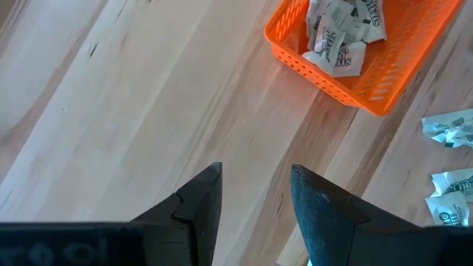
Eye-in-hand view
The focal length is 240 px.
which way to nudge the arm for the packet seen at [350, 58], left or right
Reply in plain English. It's right for the packet seen at [350, 58].
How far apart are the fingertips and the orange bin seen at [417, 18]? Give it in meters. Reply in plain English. Distance is 0.231 m.
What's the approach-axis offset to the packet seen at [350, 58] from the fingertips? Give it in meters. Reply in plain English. About 0.143 m.
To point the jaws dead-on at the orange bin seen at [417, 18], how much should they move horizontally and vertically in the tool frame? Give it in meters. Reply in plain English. The gripper should go 0.157 m to the right and 0.082 m up.
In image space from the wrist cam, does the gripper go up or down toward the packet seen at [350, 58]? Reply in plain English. In the picture, up.
